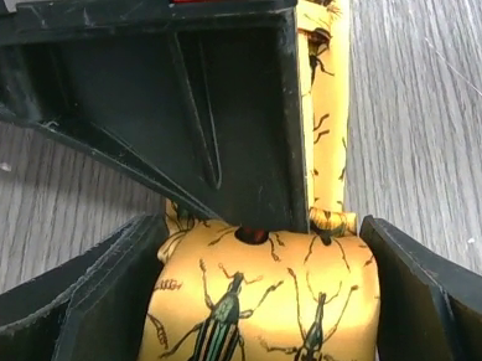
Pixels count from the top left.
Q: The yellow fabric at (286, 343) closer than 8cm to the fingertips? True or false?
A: true
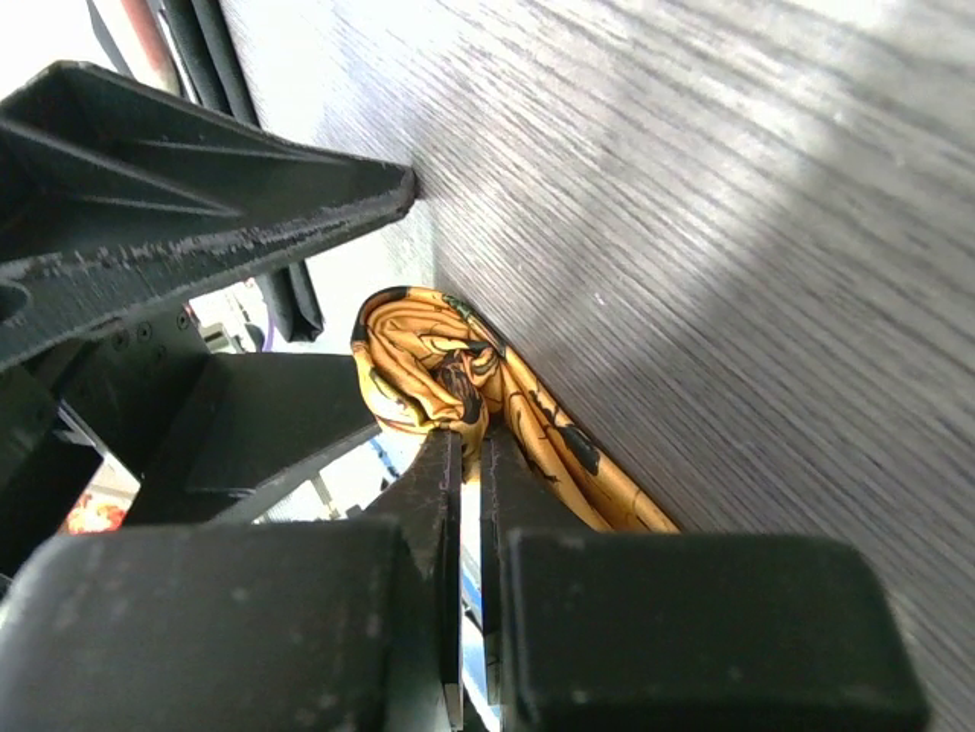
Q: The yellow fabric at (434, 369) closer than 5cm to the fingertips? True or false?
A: true
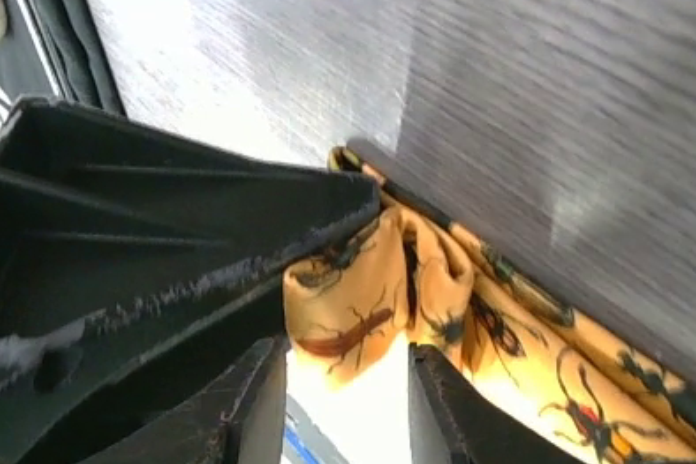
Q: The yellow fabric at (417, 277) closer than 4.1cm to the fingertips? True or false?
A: true
